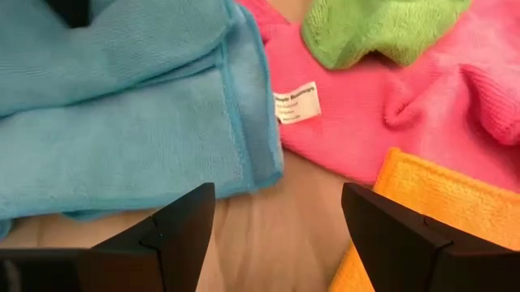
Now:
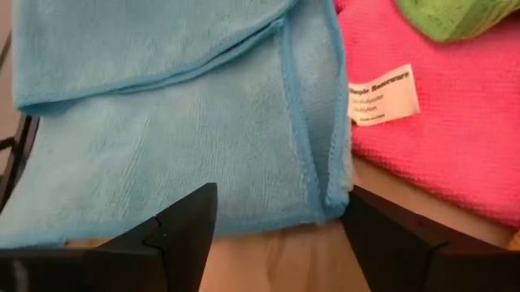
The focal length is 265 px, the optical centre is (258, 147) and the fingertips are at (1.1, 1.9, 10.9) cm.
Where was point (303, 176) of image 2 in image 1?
[239, 159]
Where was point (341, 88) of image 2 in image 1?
[269, 96]
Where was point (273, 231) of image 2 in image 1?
[218, 201]
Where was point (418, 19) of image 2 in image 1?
[317, 53]
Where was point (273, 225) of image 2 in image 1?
[218, 196]
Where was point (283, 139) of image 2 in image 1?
[224, 133]
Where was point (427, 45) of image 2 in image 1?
[323, 70]
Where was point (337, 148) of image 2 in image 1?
[270, 137]
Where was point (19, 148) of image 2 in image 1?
out of view
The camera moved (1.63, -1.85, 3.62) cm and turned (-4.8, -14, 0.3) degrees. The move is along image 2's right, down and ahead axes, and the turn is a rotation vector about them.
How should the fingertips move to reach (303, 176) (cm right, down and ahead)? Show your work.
Match in image 1: (239, 159)
Lens distortion: small
Corrected for the turn = (239, 159) rotated by (4.8, 14, -0.3) degrees = (304, 137)
Disparity in y = 137 − 176 = -39 px
Pixels from centre = 137 − 147 = -10 px
Depth = (focal length × move down − pixels from centre × move ahead) / disparity = (265 × (-1.85) − (-10) × 3.62) / (-39) = (-490.25 − (-36.2)) / (-39) = -454.05 / (-39) = 11.6 cm
Right of the camera = (x − centre x) × depth / focal length = (303 − 258) × 11.6 / 265 = 2.0 cm
Down from the camera = (y − centre y) × depth / focal length = (176 − 147) × 11.6 / 265 = 1.3 cm
From the fingertips = (right, down, depth) − fingertips = (2.0, 1.3, 11.6) − (1.1, 1.9, 10.9) = (0.9, -0.6, 0.7) cm
Between the fingers? maybe
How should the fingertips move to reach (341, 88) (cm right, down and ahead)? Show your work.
Match in image 1: (269, 96)
Lens distortion: small
Corrected for the turn = (269, 96) rotated by (4.8, 14, -0.3) degrees = (337, 70)
Disparity in y = 70 − 88 = -18 px
Pixels from centre = 70 − 147 = -77 px
Depth = (focal length × move down − pixels from centre × move ahead) / disparity = (265 × (-1.85) − (-77) × 3.62) / (-18) = (-490.25 − (-278.74)) / (-18) = -211.51 / (-18) = 11.8 cm
Right of the camera = (x − centre x) × depth / focal length = (341 − 258) × 11.8 / 265 = 3.7 cm
Down from the camera = (y − centre y) × depth / focal length = (88 − 147) × 11.8 / 265 = -2.6 cm
From the fingertips = (right, down, depth) − fingertips = (3.7, -2.6, 11.8) − (1.1, 1.9, 10.9) = (2.6, -4.5, 0.9) cm
Between the fingers? no
